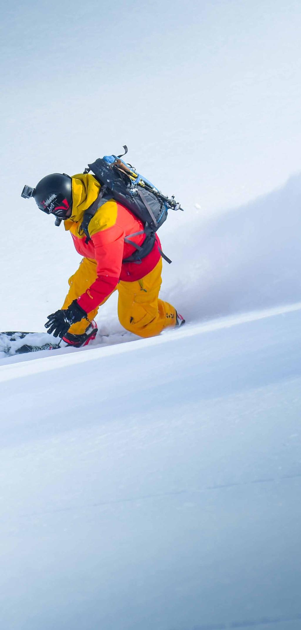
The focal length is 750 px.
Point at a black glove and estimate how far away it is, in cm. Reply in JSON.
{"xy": [64, 319], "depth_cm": 435.4}
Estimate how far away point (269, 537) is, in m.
1.882
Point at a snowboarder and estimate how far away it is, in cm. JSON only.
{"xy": [104, 263], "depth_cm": 423.0}
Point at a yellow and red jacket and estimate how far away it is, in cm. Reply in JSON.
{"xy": [107, 241], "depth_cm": 421.8}
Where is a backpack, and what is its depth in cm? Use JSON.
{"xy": [130, 198], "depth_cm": 446.3}
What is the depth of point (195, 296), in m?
5.504
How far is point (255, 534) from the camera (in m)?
1.892
